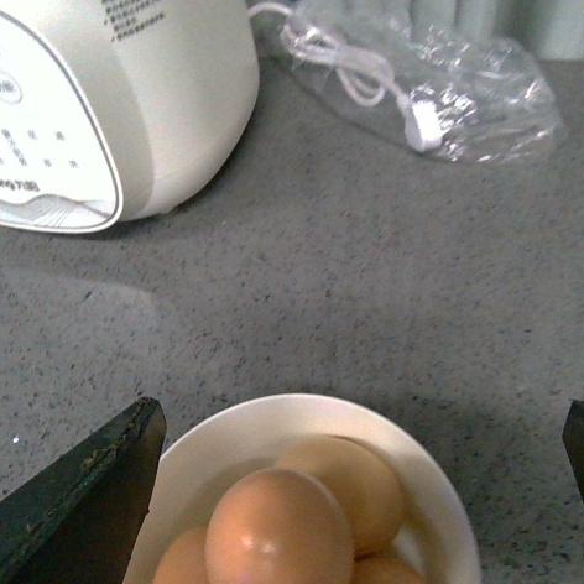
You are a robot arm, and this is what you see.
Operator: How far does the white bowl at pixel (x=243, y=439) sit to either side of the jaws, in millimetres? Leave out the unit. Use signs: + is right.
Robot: -37
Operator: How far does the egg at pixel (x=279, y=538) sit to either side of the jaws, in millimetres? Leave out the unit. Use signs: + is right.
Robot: -17
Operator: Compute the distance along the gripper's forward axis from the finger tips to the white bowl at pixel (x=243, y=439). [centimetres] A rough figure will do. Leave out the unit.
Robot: 6
